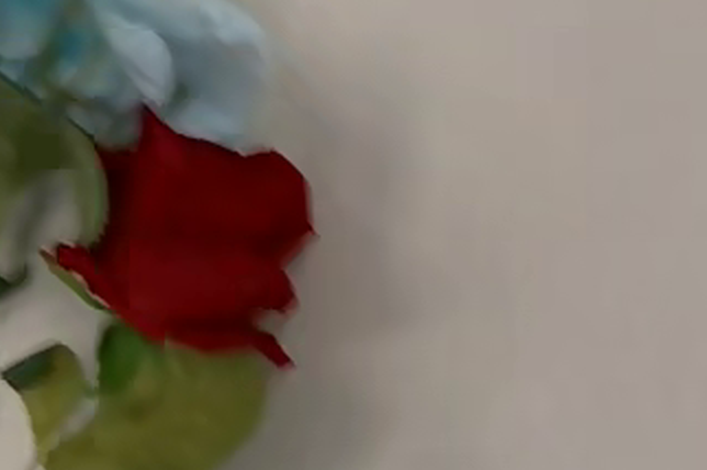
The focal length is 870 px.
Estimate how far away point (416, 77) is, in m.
0.28
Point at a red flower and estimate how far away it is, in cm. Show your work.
Pixel: (183, 242)
Edge pixels: (161, 338), (222, 147)
Size in pixels = √((222 − 161)² + (338 − 147)²) = 201 px
Physical size ≈ 5.9 cm
Distance = focal length × physical size / size in pixels = 870 × 5.9 / 201 = 25.5 cm
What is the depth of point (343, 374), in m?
0.28
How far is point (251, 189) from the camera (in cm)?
25.8
